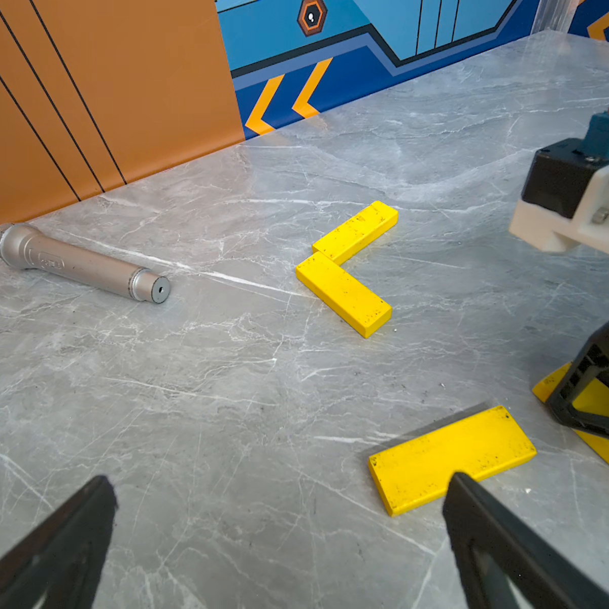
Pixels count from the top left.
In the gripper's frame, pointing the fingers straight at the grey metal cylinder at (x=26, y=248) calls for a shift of 275 millimetres left and 34 millimetres down.
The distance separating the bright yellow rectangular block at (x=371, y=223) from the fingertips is 285 millimetres.
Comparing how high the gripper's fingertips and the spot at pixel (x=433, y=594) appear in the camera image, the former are higher.
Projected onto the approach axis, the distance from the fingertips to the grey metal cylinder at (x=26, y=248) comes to 288 millimetres.
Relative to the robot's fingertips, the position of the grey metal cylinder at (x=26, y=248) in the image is higher.
